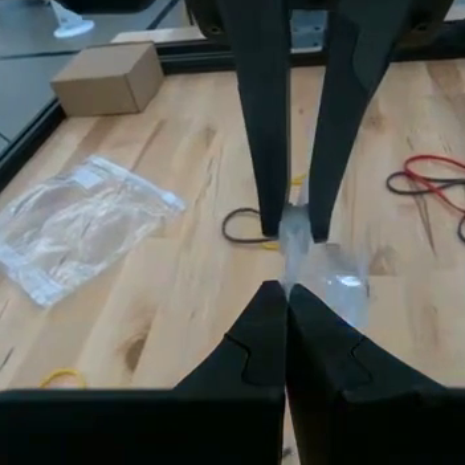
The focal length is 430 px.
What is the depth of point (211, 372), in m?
0.06
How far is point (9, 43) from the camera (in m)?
3.29
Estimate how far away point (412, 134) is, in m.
0.43
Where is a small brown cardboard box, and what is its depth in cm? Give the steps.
Position in the image: (106, 82)
Edges: (52, 84), (161, 75)
Span in pixels = √((161 - 52)² + (84 - 75)²) = 109 px
Real span ≈ 14.0 cm
Depth = focal length · real span / span in pixels = 430 · 14.0 / 109 = 55.2 cm
